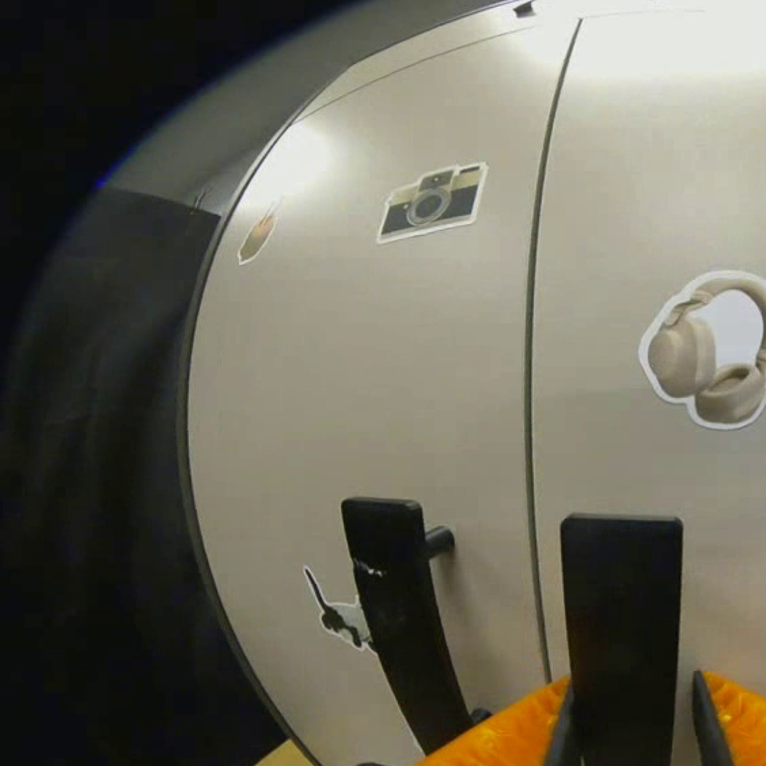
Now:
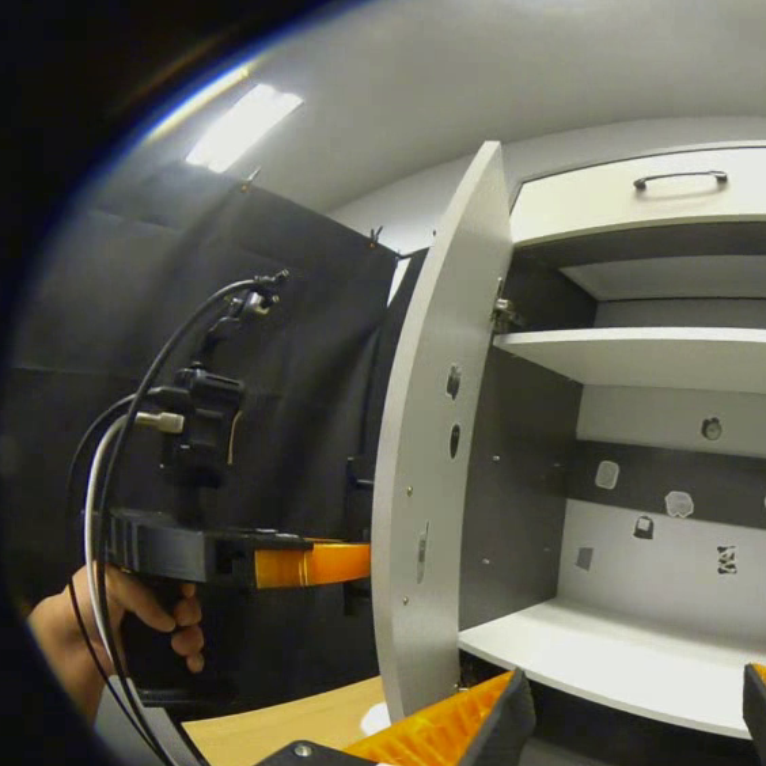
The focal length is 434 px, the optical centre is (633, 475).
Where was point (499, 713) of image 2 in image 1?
on the gripper
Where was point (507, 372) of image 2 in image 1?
hidden
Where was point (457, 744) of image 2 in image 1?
on the gripper
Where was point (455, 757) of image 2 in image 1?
on the gripper
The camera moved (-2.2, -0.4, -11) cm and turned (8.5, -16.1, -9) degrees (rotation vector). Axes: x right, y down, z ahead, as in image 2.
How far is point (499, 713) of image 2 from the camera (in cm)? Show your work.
In image 1: it moves with the camera, so can't triangulate
Depth ≈ 10.5 cm
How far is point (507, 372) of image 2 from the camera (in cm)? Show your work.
In image 1: hidden, so can't triangulate
Depth ≈ 58.7 cm
